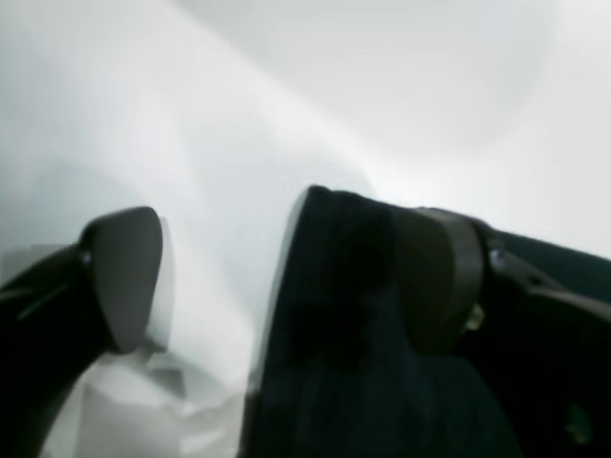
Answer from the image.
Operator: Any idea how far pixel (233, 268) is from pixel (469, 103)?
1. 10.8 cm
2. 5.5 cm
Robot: 1. 10.8 cm
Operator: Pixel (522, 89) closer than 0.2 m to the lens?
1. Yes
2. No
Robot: 1. Yes
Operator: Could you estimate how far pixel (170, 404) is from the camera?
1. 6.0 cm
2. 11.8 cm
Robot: 2. 11.8 cm
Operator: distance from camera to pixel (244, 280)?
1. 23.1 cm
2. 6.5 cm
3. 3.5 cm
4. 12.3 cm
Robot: 4. 12.3 cm
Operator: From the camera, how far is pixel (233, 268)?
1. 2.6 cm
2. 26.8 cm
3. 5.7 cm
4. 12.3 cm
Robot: 4. 12.3 cm
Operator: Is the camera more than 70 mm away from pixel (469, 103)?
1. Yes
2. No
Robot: 1. Yes
